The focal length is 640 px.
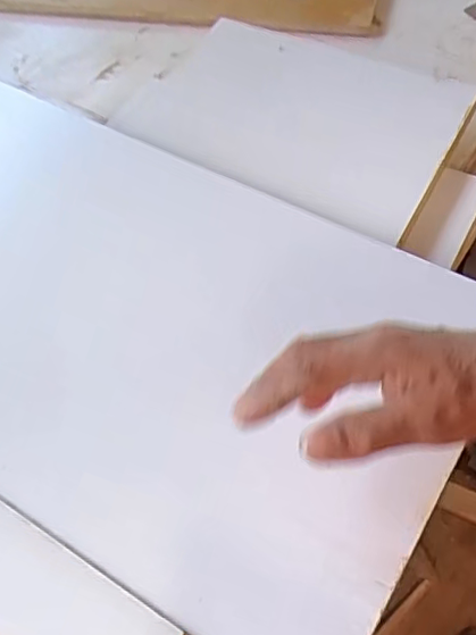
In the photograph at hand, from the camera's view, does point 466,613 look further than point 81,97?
Yes

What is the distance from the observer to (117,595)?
0.39m

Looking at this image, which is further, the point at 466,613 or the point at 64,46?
the point at 466,613

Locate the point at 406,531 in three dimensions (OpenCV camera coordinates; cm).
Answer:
(10.0, 12.5, 37.5)

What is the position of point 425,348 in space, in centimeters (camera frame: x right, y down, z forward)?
(9.1, 1.5, 30.4)

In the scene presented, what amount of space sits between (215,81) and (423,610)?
3.079 feet

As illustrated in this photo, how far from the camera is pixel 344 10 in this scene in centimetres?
71.4

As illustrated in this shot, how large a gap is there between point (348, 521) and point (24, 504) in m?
0.20

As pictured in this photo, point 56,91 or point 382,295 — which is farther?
point 56,91

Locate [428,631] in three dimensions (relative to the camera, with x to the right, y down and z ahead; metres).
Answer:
(0.330, 0.537, 1.095)

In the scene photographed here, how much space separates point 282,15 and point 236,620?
65.3 centimetres

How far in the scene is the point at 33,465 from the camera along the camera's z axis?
0.44 metres

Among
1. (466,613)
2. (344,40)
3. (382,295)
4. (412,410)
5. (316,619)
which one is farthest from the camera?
(466,613)

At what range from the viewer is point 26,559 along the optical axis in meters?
0.41

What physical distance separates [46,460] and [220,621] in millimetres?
157

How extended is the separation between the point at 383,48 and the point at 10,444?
0.56 metres

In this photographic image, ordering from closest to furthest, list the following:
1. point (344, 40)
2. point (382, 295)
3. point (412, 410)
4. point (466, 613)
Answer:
1. point (412, 410)
2. point (382, 295)
3. point (344, 40)
4. point (466, 613)

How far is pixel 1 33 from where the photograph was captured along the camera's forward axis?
805 mm

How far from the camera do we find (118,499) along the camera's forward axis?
0.43m

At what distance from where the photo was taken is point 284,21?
74.9cm

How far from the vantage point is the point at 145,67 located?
28.74 inches

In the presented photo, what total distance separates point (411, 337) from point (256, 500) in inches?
6.24

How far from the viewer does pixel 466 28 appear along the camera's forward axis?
2.230 ft
